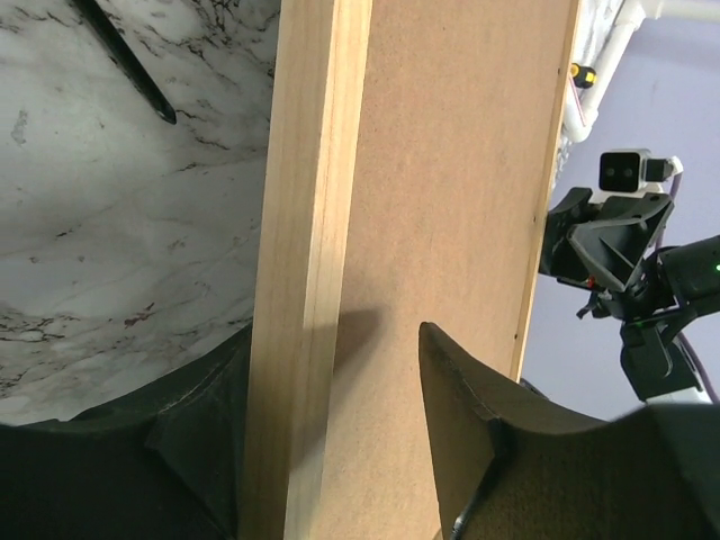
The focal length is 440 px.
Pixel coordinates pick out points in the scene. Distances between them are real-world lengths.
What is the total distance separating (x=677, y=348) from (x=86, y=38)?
1.707ft

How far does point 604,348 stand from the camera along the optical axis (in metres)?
0.786

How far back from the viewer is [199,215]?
192 mm

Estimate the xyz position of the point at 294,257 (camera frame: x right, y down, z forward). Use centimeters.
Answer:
(-1.6, -0.4, 10.2)

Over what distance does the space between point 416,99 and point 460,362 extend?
101 millimetres

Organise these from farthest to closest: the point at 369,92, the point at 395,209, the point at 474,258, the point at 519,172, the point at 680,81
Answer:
the point at 680,81, the point at 519,172, the point at 474,258, the point at 395,209, the point at 369,92

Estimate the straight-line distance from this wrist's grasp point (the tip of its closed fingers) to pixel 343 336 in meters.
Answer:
0.009

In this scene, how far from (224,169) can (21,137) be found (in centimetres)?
7.5

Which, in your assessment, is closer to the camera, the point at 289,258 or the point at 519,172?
the point at 289,258

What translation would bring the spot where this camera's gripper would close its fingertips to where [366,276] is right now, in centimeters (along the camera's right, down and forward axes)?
(0.8, -1.9, -0.2)

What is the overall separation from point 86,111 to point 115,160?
0.72 inches

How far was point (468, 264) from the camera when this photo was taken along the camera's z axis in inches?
9.20

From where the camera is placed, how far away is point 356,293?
0.144m

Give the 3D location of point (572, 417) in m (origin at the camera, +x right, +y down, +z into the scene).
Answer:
(0.033, 0.023, 0.070)

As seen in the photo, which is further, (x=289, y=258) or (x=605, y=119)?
(x=605, y=119)

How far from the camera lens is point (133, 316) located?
0.187 metres

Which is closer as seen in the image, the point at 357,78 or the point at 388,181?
the point at 357,78

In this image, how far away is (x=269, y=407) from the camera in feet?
0.352

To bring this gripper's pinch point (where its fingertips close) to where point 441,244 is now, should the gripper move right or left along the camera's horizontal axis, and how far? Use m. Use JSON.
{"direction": "right", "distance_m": 0.042}

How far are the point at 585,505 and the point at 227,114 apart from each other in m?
0.181

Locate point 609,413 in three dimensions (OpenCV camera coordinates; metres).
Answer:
(0.444, 0.249, 0.790)

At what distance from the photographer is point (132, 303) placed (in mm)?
183

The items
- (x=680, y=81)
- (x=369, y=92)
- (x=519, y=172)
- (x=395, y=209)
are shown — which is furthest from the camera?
(x=680, y=81)

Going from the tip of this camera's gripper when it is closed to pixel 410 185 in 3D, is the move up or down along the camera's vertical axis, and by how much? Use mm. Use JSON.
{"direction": "up", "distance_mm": 53}

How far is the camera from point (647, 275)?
433 millimetres

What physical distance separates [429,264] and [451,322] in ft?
0.152

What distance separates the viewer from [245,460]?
11.1 centimetres
